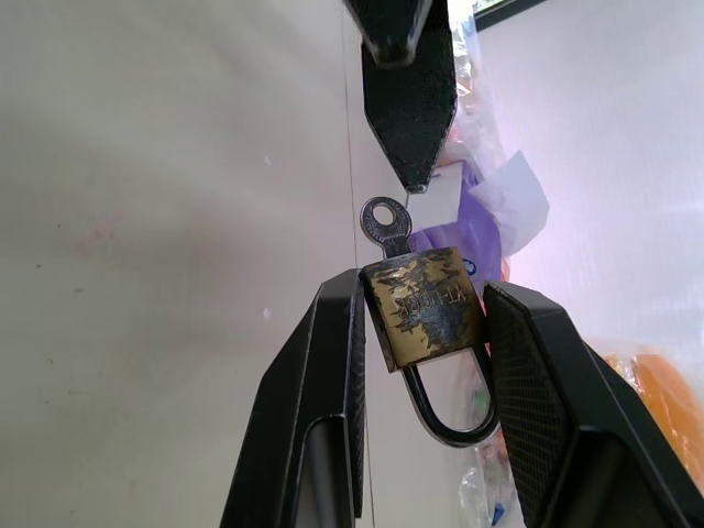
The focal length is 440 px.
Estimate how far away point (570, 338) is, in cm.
7.0
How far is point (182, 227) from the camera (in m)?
0.172
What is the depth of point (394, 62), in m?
0.079
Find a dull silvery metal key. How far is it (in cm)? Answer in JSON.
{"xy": [387, 222], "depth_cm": 11.6}
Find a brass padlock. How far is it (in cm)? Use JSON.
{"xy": [426, 307], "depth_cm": 9.6}
